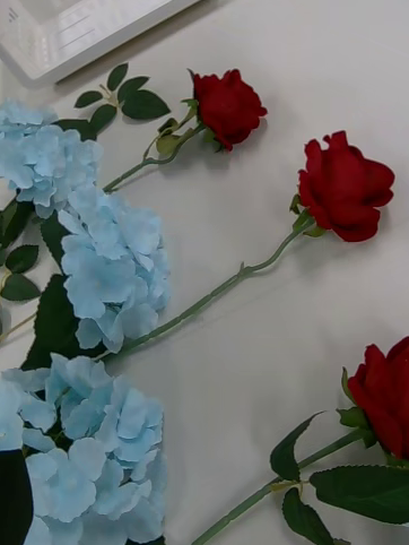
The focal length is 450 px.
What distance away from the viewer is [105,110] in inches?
24.24

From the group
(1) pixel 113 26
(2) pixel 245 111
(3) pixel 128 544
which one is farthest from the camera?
(1) pixel 113 26

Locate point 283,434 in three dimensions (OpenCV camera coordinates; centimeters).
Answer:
(5.7, 11.7, 32.9)

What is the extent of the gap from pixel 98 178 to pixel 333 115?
28.9 cm

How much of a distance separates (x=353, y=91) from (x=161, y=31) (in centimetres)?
36.2

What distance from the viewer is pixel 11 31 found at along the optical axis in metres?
0.714

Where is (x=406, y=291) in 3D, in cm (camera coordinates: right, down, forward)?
(15.7, 1.4, 34.2)

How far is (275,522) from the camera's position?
0.305 m

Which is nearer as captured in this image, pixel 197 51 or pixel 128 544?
pixel 128 544

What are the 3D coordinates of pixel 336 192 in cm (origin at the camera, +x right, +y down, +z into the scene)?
(10.4, -6.3, 34.6)

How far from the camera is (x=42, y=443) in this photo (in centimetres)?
30.8

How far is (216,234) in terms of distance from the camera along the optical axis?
1.440ft

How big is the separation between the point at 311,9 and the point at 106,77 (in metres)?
0.314

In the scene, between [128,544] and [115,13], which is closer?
[128,544]

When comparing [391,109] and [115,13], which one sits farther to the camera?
[115,13]

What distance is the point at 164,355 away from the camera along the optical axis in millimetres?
397

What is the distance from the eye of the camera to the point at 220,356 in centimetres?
37.6

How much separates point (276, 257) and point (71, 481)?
0.234 m

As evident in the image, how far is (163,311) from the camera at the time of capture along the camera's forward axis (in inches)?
16.54

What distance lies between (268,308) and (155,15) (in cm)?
50.5

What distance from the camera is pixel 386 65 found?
0.461m

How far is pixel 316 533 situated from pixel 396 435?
8.0cm

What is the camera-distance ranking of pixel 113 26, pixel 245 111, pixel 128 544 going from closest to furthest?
1. pixel 128 544
2. pixel 245 111
3. pixel 113 26
